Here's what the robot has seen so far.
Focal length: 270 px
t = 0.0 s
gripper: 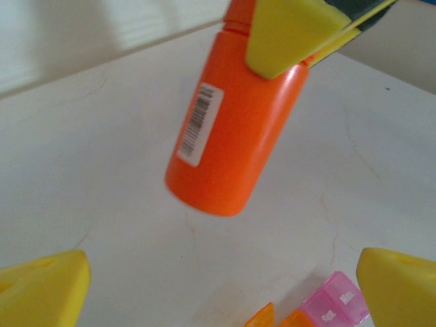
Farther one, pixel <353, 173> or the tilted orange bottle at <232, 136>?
Pixel <353, 173>, by depth.
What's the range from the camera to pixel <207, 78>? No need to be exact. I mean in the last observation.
Somewhere near 13 centimeters.
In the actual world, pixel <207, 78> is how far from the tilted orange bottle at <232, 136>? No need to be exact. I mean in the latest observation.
Roughly 3 centimeters in a straight line.
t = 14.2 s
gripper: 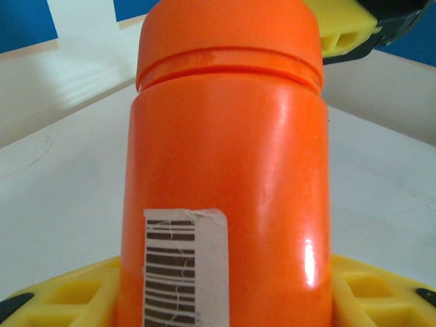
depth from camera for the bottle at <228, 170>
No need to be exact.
About 5 centimeters from the camera.
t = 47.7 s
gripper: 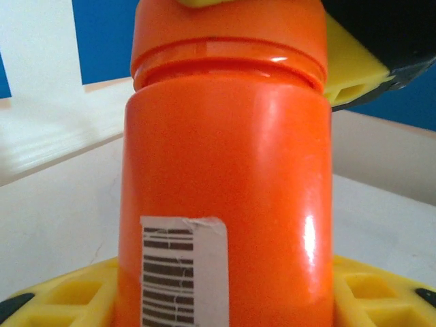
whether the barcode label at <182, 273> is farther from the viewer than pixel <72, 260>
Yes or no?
No
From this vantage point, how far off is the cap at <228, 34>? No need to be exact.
Maybe 5 centimeters.
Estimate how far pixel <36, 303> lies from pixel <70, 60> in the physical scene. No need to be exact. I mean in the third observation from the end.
That's roughly 49 centimeters.
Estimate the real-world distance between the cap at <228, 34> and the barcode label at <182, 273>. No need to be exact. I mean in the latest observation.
About 5 centimeters.
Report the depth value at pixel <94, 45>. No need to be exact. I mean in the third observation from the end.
About 48 centimeters from the camera.
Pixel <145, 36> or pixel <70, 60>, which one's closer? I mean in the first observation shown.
Pixel <70, 60> is closer to the camera.
